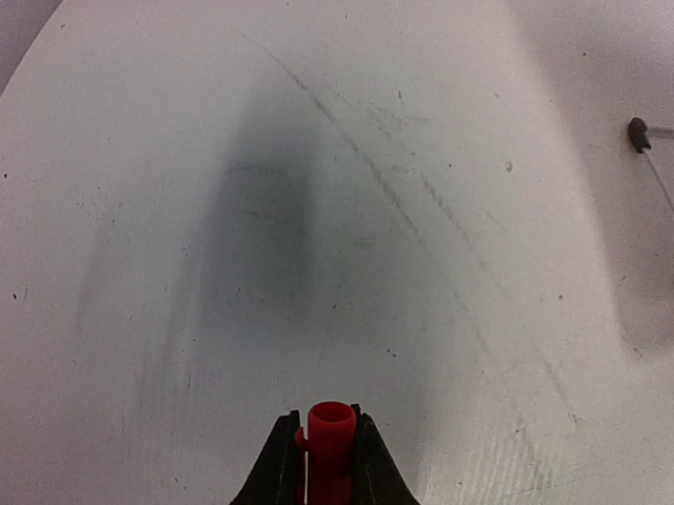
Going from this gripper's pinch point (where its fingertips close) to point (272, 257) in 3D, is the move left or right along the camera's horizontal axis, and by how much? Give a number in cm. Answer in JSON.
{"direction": "left", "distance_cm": 2.3}

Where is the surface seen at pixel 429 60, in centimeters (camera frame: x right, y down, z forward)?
(5.5, -10.1, 17.1)

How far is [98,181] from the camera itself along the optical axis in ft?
0.507

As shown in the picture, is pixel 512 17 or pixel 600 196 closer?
pixel 600 196

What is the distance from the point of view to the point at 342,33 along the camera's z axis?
0.581 ft

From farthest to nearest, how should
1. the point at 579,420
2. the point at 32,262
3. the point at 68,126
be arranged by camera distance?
the point at 68,126
the point at 32,262
the point at 579,420

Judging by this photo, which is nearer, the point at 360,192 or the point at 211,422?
the point at 211,422

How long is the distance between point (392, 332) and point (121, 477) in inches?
5.35

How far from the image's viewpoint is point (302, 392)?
13.0 cm

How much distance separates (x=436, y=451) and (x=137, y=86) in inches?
9.21

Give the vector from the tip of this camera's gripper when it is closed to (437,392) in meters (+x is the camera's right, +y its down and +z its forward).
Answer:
(0.043, 0.006, 0.035)

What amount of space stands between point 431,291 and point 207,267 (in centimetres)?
9.2

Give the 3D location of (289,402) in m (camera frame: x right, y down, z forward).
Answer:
(-0.015, 0.060, 0.128)

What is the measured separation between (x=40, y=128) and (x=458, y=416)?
275 mm

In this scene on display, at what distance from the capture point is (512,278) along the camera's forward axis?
0.140m

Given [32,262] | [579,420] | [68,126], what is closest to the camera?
[579,420]

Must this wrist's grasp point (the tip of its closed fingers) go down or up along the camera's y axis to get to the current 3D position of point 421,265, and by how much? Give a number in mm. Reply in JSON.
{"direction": "up", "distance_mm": 44}

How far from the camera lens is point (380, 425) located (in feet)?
0.413

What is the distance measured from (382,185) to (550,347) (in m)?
0.104

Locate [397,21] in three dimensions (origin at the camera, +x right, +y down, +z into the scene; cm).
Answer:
(4.1, -13.2, 18.0)

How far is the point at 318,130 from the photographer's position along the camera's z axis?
15.9 centimetres

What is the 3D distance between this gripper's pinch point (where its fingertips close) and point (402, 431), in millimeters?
47

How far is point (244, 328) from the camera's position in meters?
0.136

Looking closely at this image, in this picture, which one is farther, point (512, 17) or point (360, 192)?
point (512, 17)

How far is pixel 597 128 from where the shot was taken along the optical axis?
16.2 cm

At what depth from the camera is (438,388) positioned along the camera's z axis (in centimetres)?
12.9

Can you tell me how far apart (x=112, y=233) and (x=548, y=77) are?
253mm
